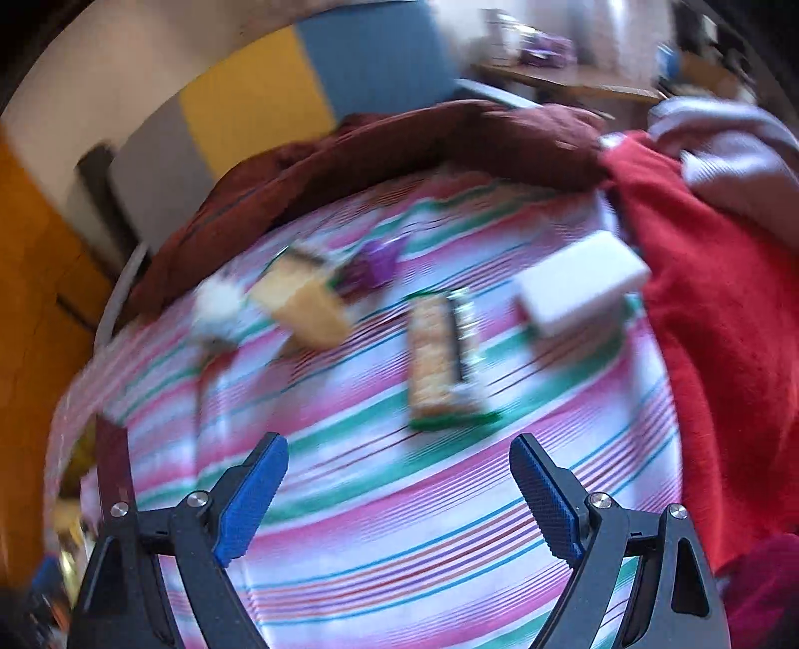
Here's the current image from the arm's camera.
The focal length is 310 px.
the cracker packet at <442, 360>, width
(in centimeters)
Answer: 4.8
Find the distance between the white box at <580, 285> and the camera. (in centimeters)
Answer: 18.0
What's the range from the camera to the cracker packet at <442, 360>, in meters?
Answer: 0.196
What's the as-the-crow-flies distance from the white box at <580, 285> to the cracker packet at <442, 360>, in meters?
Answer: 0.109
